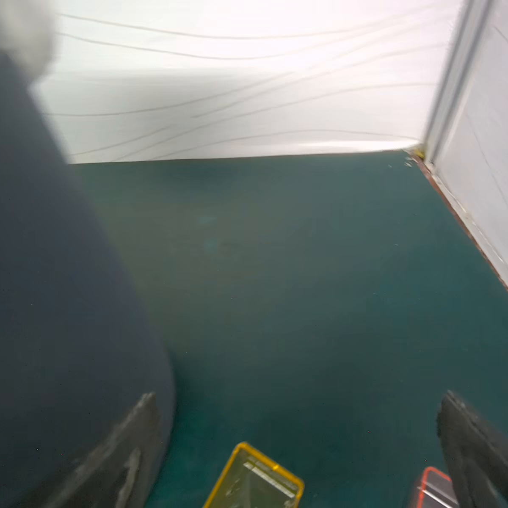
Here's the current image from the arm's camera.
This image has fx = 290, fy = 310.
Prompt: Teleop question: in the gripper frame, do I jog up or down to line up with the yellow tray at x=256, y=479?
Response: To aim directly at the yellow tray at x=256, y=479, the end effector must shift, in its own frame, down.

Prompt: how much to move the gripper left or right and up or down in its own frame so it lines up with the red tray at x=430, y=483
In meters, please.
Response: The sideways and vertical offset from the gripper's axis to the red tray at x=430, y=483 is 0.083 meters right and 0.114 meters down.

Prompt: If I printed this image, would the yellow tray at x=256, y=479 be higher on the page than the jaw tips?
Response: No.

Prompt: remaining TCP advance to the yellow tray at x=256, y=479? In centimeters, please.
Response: The remaining forward travel before the fingers are even with the yellow tray at x=256, y=479 is 3.2 centimeters.

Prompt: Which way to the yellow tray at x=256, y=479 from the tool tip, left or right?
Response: In this image, the yellow tray at x=256, y=479 sits on the gripper's left.

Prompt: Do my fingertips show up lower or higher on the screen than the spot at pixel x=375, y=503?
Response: The fingertips are higher in the 2D image.

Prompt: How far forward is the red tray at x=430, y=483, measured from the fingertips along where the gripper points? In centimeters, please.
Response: The remaining forward travel before the fingers are even with the red tray at x=430, y=483 is 3.6 centimeters.

